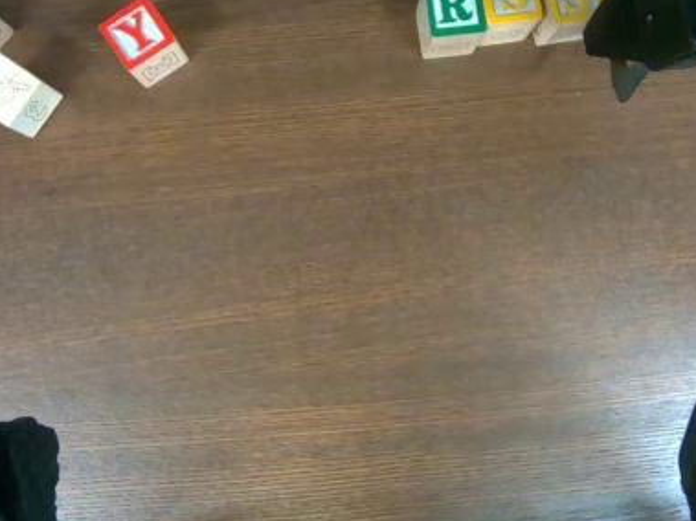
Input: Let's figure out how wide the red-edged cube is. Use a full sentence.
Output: The real-world width of the red-edged cube is close to 29 millimeters.
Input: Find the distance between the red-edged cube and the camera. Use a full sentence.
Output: The z-distance from the camera to the red-edged cube is 308 millimeters.
